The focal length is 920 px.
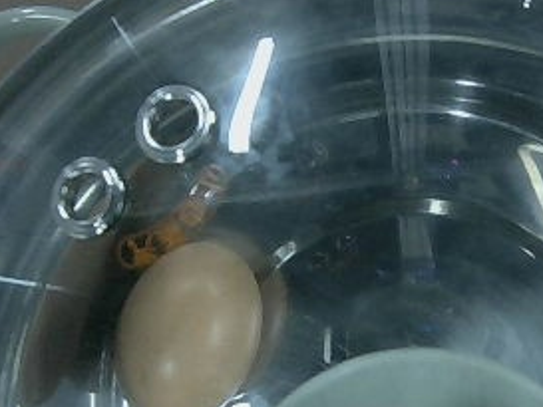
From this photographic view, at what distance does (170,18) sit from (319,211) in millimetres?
92

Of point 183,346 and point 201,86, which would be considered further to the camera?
point 183,346

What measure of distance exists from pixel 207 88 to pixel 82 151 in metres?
0.034

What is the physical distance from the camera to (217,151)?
0.832 feet

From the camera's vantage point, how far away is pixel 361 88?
241mm

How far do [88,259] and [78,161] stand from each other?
0.103ft

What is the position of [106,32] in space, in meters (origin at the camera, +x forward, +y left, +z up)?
(0.210, 0.036, 0.038)

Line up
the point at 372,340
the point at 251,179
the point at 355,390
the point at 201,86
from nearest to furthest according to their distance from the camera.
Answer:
the point at 355,390
the point at 201,86
the point at 251,179
the point at 372,340

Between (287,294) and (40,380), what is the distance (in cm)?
8.4

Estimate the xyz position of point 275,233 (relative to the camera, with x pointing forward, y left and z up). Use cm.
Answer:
(28.7, -0.1, -0.9)

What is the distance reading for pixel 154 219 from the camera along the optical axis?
10.25 inches

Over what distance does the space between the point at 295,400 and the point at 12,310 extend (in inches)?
3.76

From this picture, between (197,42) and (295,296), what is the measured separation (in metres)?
0.103

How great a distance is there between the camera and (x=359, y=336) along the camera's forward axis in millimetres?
295

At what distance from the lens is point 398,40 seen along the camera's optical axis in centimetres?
22.5

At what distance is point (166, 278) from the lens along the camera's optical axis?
0.273 meters

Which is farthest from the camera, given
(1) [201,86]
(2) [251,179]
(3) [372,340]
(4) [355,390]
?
(3) [372,340]

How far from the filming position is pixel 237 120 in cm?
24.5

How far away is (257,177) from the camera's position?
0.269 m

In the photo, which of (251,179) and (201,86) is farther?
(251,179)

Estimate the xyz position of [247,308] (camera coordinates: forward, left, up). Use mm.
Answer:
(275, 7, -32)

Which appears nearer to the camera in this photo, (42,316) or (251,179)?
(42,316)

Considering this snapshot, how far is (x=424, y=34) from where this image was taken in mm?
223
